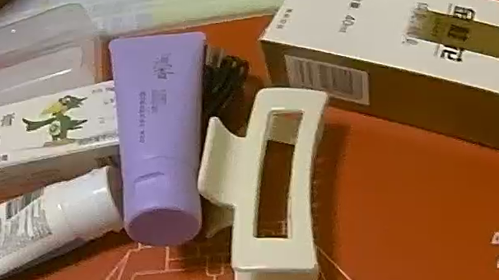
1. The white carton near <12, 149> would vanish from the frame earliest under a pan in which direction, left or right?
right
2. To get rid of the purple tube near <159, 71> with a single half-width crop, which side should I cut away, right or left?
left
3. To make the centring error on the white carton near <12, 149> worse, should the camera be rotated left or right?
right
